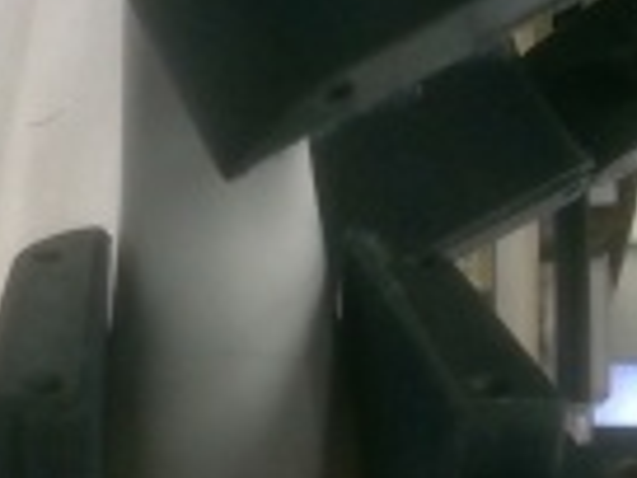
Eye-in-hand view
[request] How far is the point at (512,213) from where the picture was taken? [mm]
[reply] Roughly 138 mm
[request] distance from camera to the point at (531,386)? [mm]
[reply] Roughly 65 mm
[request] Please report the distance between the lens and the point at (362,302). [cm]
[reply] Roughly 8.2 cm
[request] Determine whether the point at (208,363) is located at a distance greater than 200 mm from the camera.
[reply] No
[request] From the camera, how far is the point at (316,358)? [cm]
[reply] Roughly 8.2 cm
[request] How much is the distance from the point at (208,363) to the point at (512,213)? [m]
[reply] Roughly 0.068 m
